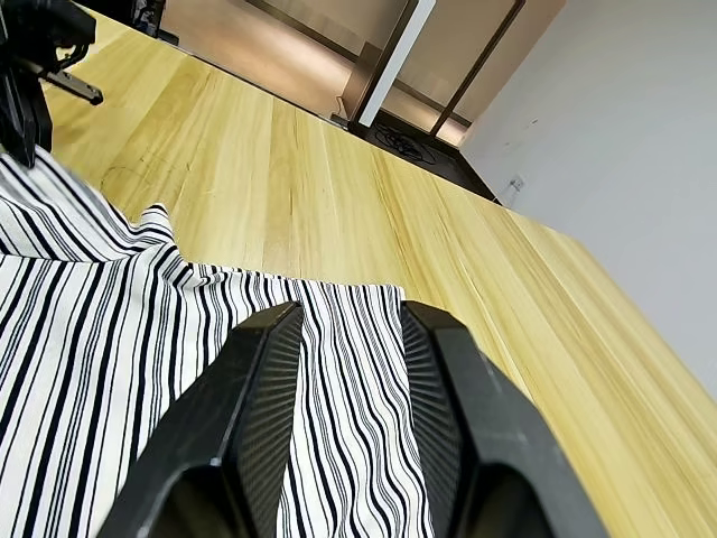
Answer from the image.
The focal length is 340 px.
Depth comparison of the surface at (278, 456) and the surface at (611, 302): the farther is the surface at (611, 302).
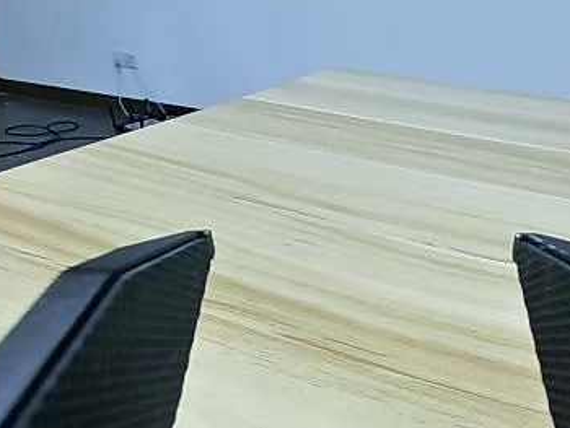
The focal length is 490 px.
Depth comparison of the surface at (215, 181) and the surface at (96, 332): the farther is the surface at (215, 181).
